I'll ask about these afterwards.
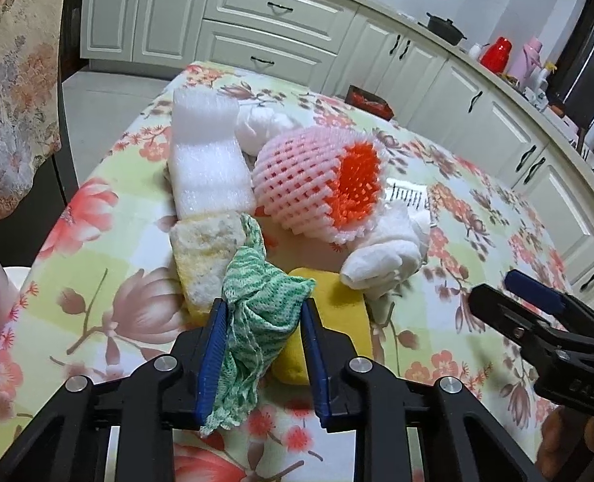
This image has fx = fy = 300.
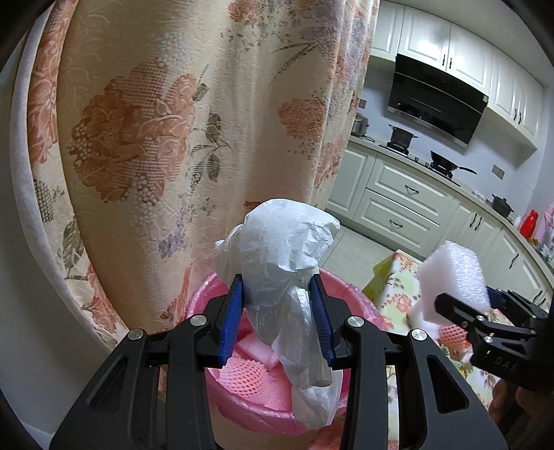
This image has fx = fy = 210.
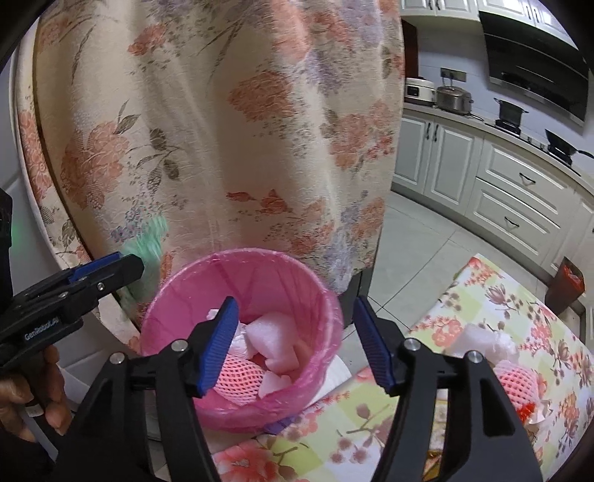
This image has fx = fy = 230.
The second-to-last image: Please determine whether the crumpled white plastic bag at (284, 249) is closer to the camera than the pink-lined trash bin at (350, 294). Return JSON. {"estimate": true}
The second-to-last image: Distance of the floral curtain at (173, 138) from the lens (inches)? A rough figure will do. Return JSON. {"estimate_in": 5}
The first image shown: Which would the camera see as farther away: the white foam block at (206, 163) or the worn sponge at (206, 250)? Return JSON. {"estimate": "white foam block"}
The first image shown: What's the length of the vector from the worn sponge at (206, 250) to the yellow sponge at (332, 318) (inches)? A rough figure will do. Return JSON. {"estimate_in": 3}
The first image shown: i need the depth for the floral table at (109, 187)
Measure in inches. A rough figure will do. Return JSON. {"estimate_in": 8}
